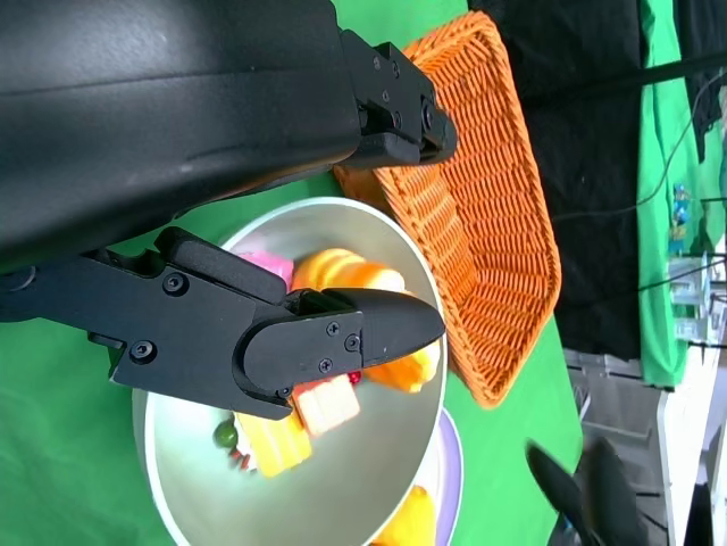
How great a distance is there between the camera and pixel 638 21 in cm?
66.1

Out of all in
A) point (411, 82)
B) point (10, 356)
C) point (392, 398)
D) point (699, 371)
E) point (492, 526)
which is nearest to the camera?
point (411, 82)

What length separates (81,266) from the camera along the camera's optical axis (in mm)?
84

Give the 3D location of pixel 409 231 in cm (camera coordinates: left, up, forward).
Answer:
(-2.6, 2.9, 30.3)

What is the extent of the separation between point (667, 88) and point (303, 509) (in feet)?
2.85

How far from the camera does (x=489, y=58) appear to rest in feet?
1.23

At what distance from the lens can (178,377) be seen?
0.325 ft

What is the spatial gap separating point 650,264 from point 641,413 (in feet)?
1.51

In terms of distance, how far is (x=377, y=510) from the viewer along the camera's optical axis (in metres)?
0.28

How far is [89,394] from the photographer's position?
9.57 inches

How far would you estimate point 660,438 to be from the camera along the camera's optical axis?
1055mm

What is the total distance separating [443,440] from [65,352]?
13.43 inches

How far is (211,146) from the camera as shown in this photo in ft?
0.24

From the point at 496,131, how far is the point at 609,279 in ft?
2.03

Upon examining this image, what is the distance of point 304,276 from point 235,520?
14.9cm

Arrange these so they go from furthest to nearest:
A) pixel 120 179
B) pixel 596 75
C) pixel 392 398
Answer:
pixel 596 75
pixel 392 398
pixel 120 179

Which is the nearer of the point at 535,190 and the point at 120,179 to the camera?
the point at 120,179

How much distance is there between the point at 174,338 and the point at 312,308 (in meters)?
0.04

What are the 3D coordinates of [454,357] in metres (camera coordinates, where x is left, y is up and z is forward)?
(-0.066, -0.065, 0.353)

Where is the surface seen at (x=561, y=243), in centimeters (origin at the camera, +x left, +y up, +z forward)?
(-38.8, 6.3, 90.7)

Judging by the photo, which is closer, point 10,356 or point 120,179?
point 120,179

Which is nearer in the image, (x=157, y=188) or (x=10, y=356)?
(x=157, y=188)

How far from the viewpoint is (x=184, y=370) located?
100 mm
